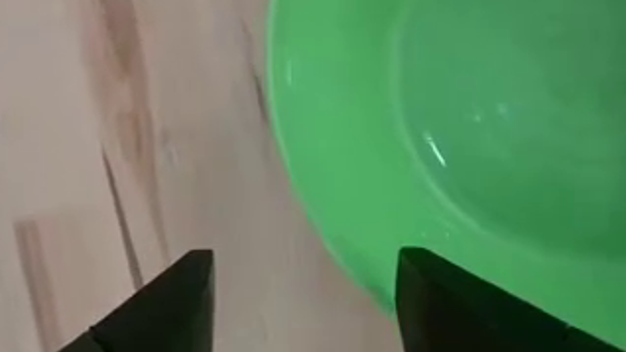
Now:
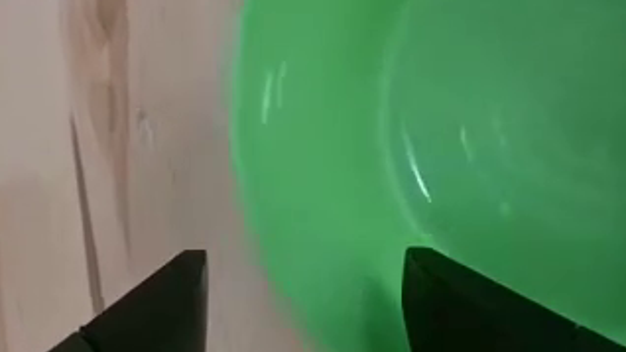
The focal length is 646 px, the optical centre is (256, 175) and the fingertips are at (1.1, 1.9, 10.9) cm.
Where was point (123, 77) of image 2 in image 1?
[144, 106]
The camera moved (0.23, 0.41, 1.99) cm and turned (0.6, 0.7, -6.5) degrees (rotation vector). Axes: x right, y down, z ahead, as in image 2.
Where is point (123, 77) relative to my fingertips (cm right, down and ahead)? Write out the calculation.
In image 1: (144, 106)
Lens distortion: small
Without the rotation = (144, 106) rotated by (-0.6, -0.7, 6.5) degrees = (144, 100)
Disparity in y = 100 − 77 = 23 px
Pixels from centre = 100 − 175 = -75 px
Depth = (focal length × move down − pixels from centre × move ahead) ÷ disparity = (646 × 0.41 − (-75) × 1.99) ÷ 23 = (264.86 − (-149.25)) ÷ 23 = 414.11 ÷ 23 = 18.0 cm
Right of the camera = (x − centre x) × depth ÷ focal length = (123 − 256) × 18.0 ÷ 646 = -3.7 cm
Down from the camera = (y − centre y) × depth ÷ focal length = (77 − 175) × 18.0 ÷ 646 = -2.7 cm
From the fingertips = (right, down, depth) − fingertips = (-3.7, -2.7, 18.0) − (1.1, 1.9, 10.9) = (-4.8, -4.6, 7.1) cm
Between the fingers? no
